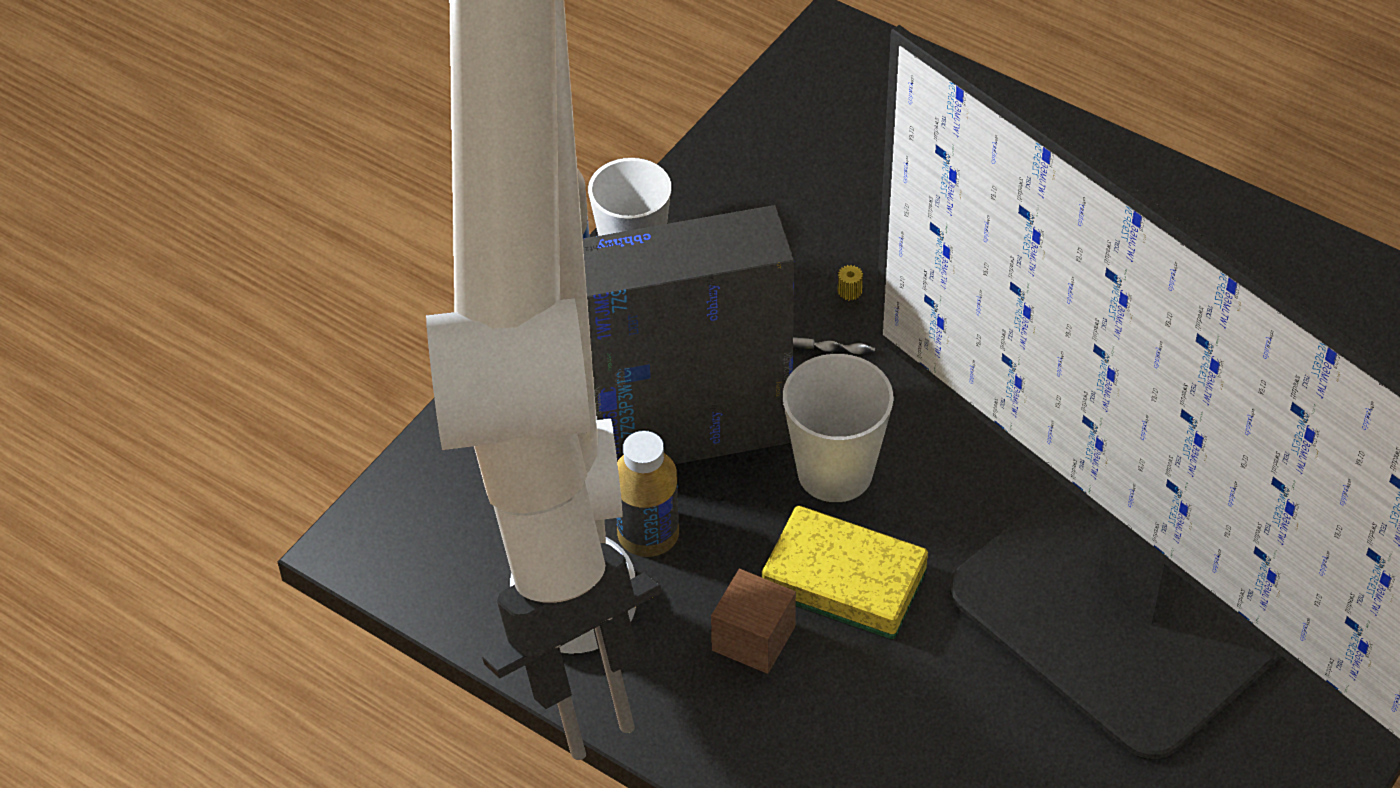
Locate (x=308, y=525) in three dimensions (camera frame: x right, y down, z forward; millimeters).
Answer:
(-422, 142, 2769)

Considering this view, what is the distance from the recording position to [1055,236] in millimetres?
1729

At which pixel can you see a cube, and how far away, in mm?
[753,620], 1900 mm

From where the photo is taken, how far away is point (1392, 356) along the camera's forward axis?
6.917 feet

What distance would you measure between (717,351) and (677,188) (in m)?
0.325

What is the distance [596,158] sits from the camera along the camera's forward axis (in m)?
3.106

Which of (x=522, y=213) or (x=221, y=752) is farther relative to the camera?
(x=221, y=752)

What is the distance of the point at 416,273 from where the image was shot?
2.995 meters

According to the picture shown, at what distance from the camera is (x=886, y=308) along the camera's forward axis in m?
1.955

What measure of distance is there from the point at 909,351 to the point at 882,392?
0.141 feet

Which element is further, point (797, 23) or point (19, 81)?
point (19, 81)

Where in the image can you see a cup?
[837, 411]

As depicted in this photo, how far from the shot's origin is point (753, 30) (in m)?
3.242

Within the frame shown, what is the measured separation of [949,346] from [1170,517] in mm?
216

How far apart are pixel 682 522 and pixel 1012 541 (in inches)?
10.14

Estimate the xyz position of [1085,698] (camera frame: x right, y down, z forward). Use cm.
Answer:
(28.5, 22.5, 189.6)

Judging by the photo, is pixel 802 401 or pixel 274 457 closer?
pixel 802 401

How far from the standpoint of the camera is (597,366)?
1937 millimetres

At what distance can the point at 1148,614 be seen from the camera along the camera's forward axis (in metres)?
1.930
